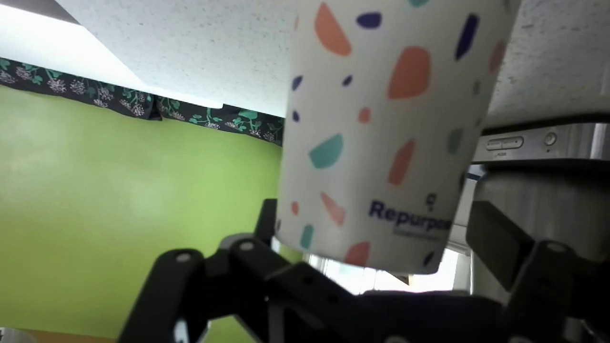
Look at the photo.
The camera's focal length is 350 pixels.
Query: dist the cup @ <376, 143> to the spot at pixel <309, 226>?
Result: around 3.4 cm
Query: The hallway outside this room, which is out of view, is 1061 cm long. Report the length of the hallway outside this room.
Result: The hallway is 1061 cm long.
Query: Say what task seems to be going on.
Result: The gripper seems to be picking up or moving a cup with a colourful speckled pattern.
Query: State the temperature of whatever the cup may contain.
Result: Can't tell from the photo.
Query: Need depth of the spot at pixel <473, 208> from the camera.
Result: around 15.6 cm
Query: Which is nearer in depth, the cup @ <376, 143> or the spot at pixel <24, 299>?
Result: the cup @ <376, 143>
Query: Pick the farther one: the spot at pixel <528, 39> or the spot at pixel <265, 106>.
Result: the spot at pixel <265, 106>
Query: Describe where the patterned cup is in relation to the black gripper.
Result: The patterned cup is between the fingers of the black gripper.
